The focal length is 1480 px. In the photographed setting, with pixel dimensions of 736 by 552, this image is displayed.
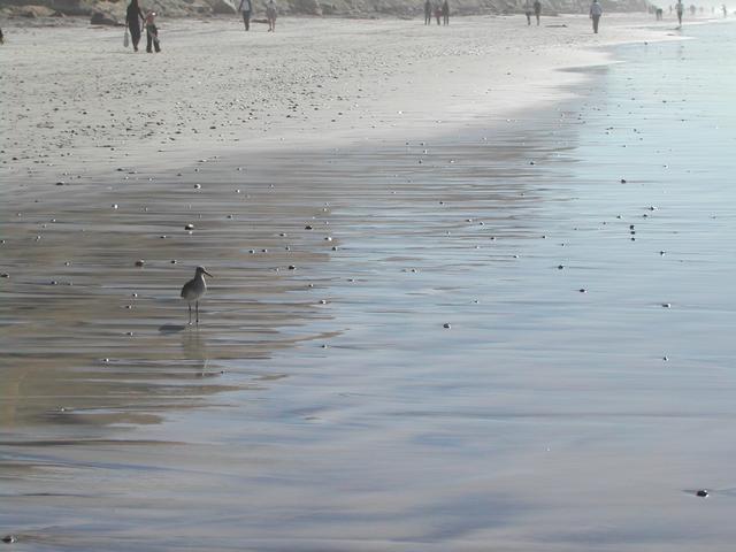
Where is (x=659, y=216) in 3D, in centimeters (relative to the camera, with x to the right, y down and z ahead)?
(254, -52, 1289)

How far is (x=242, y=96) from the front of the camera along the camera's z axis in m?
27.2

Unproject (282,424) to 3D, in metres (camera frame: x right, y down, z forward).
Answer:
(-0.39, 0.67, 6.65)

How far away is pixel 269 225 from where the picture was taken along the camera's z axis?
12547 mm

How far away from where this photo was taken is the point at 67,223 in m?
12.7

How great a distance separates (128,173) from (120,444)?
33.0 ft

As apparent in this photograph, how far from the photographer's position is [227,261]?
10891 mm

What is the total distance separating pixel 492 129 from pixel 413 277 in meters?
11.7

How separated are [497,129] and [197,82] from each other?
35.5 feet

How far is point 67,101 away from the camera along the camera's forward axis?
25.4 metres

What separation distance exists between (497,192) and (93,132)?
25.0 ft

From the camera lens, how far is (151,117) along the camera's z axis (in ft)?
74.0

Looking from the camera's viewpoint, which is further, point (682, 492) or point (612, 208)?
point (612, 208)

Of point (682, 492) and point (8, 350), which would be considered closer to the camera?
point (682, 492)

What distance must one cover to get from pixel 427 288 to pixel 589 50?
49520 mm

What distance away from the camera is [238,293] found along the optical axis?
9703 mm

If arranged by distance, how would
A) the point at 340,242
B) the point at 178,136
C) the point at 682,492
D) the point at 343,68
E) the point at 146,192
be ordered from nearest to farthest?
the point at 682,492 < the point at 340,242 < the point at 146,192 < the point at 178,136 < the point at 343,68

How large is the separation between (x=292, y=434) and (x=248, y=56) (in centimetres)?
3703

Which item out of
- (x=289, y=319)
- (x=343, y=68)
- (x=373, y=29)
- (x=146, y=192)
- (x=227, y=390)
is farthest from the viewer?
(x=373, y=29)

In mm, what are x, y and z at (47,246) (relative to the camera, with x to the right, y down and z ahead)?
(-2509, -230, 11570)

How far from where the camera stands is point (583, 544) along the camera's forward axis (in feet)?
17.0

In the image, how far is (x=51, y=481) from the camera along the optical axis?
5.83 m

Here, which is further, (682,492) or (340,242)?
(340,242)
